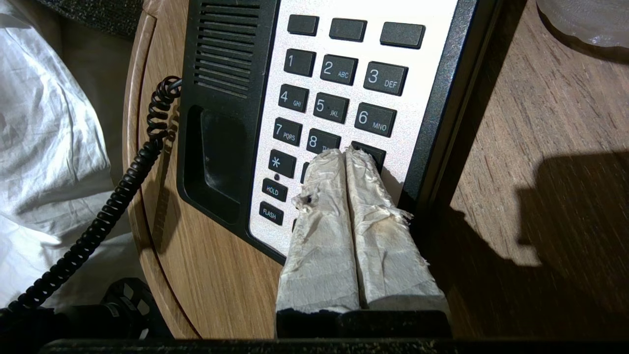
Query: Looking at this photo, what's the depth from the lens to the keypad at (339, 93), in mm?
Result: 121 millimeters.
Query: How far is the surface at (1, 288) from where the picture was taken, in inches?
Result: 19.7 inches.
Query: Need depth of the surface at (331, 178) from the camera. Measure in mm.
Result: 103 millimeters.
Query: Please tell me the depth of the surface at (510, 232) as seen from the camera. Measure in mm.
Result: 127 millimeters.
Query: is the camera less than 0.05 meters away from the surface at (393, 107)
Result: No.
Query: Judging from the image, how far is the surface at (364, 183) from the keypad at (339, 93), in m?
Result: 0.040 meters.
